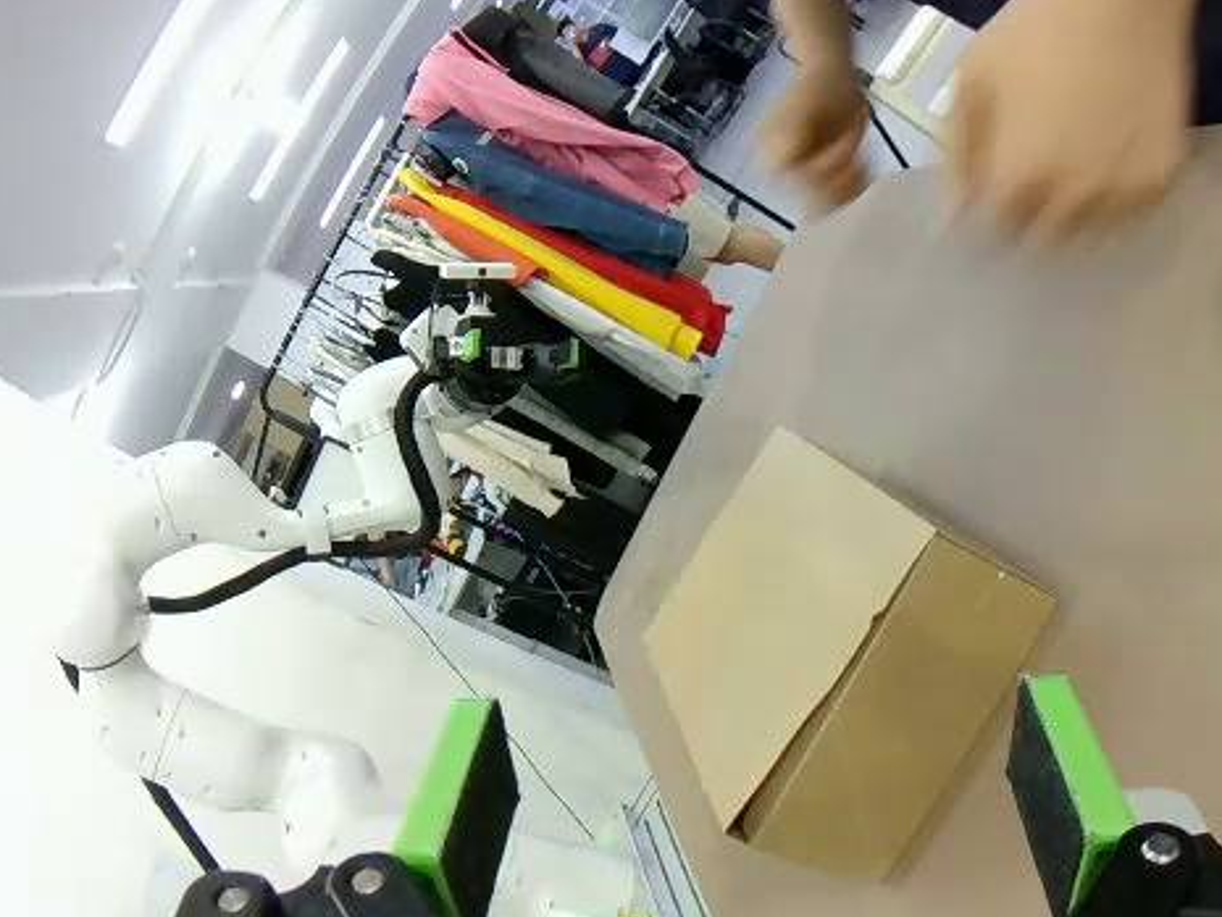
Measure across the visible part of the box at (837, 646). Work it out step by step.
Real size ~ 17.8 cm
Opposite edges: (725, 827), (918, 517)
Size in the image = sqrt((918 - 725)**2 + (827 - 517)**2) = 365 px
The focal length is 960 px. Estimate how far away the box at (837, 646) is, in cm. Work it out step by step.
Distance from the camera = focal length * real size / size in the image = 960 * 17.8 / 365 = 46.8 cm
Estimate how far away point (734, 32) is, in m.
6.104
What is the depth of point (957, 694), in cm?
44.3
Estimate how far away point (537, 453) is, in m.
2.105
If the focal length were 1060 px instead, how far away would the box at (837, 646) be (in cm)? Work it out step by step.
Distance from the camera = focal length * real size / size in the image = 1060 * 17.8 / 365 = 51.7 cm
